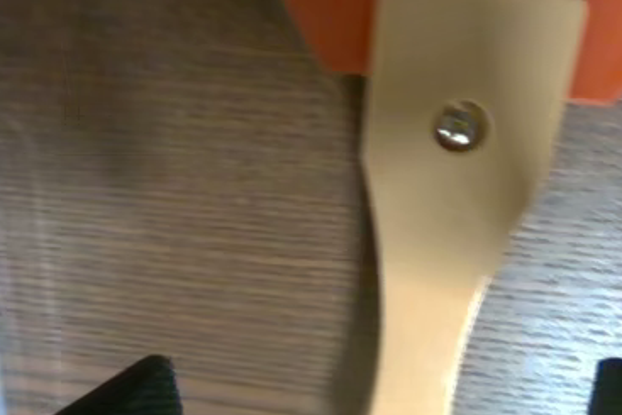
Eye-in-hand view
[INFO] fingertip approach distance the wooden handle: 0.9 inches
[INFO] hand lateral shift for the wooden handle: 0.6 inches to the right
[INFO] the wooden handle above/below tool axis (wrist cam): 2.1 inches up
